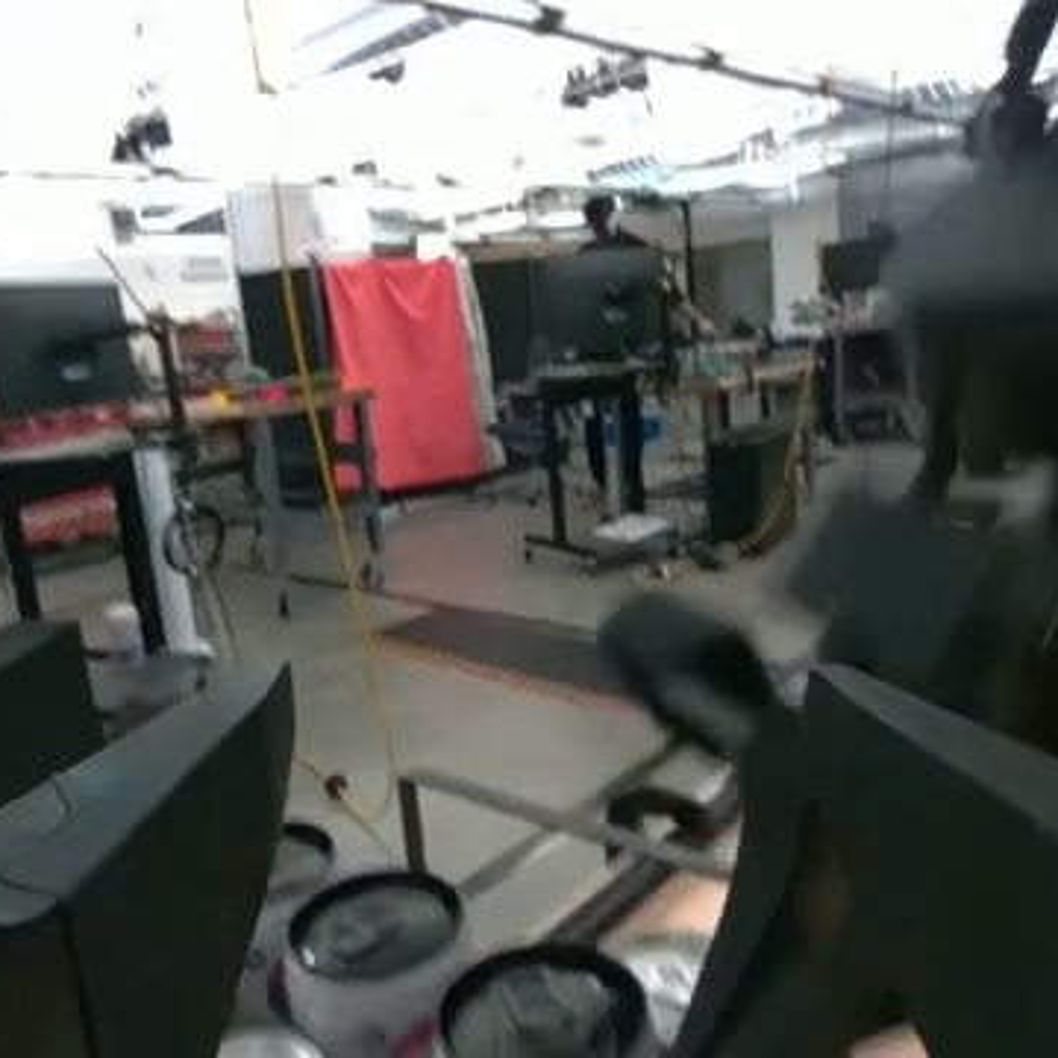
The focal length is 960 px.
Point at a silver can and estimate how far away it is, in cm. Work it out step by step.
Position in the image: (380, 930)
Opposite edges: (286, 963), (462, 963)
Size in pixels = 462 - 286 = 176 px
Real size ~ 5.1 cm
Depth = focal length * real size / size in pixels = 960 * 5.1 / 176 = 27.8 cm
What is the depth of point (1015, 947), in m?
0.072
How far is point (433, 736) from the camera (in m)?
2.930
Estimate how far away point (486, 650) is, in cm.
360.9
